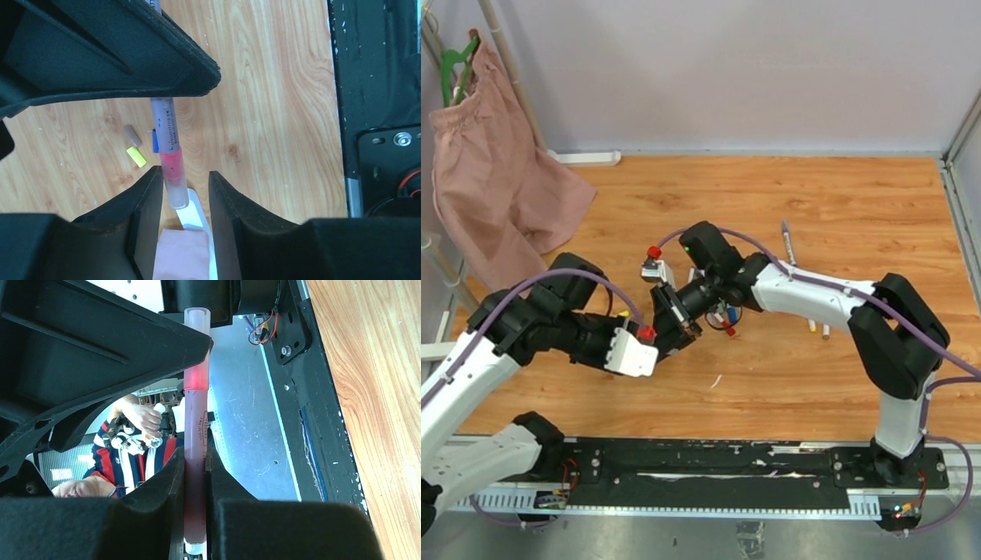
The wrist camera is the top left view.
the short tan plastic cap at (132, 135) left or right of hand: left
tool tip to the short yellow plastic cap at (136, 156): 0.207 m
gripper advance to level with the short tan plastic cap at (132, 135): 0.144 m
